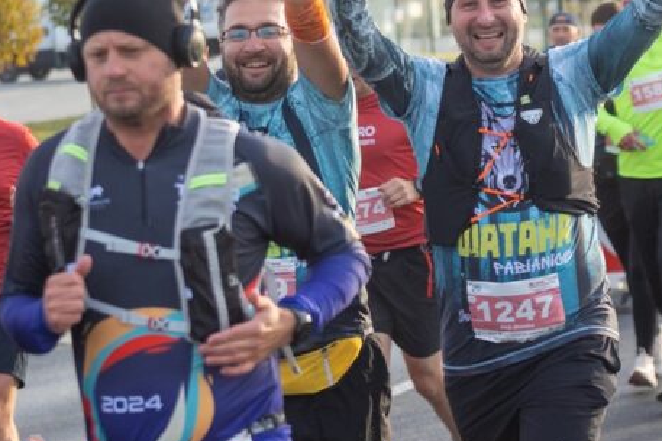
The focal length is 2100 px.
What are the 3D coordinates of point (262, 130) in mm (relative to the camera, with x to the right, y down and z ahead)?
(-200, -265, 6212)

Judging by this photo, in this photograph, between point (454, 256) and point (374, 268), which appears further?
point (374, 268)

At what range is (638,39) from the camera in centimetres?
571

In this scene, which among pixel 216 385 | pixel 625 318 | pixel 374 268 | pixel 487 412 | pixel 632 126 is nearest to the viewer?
pixel 216 385

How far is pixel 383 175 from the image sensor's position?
8534 mm

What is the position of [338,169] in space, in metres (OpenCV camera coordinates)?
(0.02, -0.15, 6.05)

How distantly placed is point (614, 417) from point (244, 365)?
6747 millimetres

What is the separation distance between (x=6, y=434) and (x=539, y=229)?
3.30m

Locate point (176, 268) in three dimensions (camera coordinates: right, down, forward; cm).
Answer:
(-31, 10, 427)

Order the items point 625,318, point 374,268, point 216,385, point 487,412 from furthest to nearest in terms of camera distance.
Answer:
point 625,318 > point 374,268 > point 487,412 > point 216,385

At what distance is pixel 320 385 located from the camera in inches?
235

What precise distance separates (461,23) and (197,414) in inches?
71.5

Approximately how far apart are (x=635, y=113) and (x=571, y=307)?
18.9 feet

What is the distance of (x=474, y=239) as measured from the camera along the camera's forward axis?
574 centimetres

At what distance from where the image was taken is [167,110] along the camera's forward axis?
173 inches

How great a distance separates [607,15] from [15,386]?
4.78 metres

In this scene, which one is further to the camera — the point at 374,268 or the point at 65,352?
the point at 65,352

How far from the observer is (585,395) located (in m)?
5.62

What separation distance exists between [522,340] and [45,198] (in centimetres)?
178

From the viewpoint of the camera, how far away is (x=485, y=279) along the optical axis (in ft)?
18.7

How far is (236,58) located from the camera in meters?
6.19

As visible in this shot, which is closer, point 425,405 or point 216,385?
point 216,385

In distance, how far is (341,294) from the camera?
4.53m
